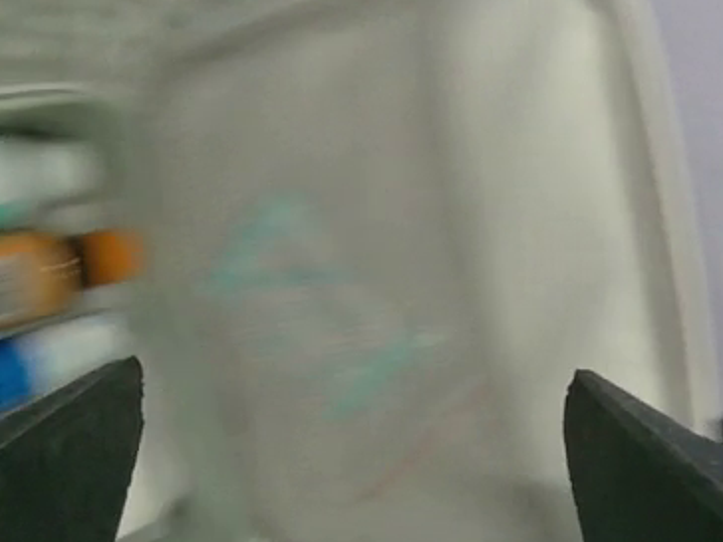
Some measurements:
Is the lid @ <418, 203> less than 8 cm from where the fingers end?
no

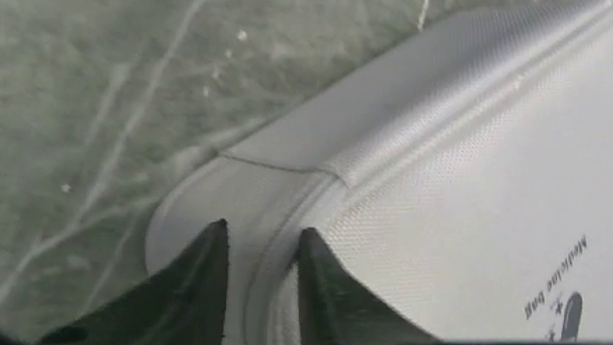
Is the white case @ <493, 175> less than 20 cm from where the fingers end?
yes

